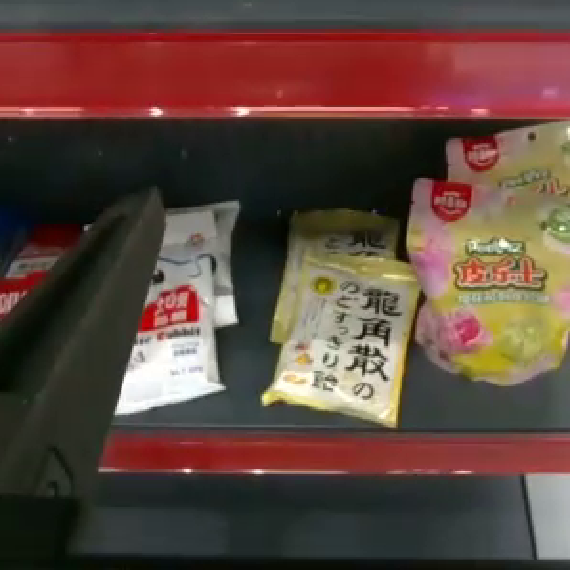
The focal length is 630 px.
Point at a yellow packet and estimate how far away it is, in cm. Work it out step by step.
Pixel: (341, 368)
Opposite edges: (292, 326), (405, 345)
Span in the image = sqrt((405 - 292)^2 + (345 - 326)^2) = 115 px
Real span ≈ 11.8 cm
Depth = focal length * real span / span in the image = 630 * 11.8 / 115 = 64.6 cm
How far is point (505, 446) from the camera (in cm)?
60.4
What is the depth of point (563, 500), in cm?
108.0
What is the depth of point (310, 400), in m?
0.61
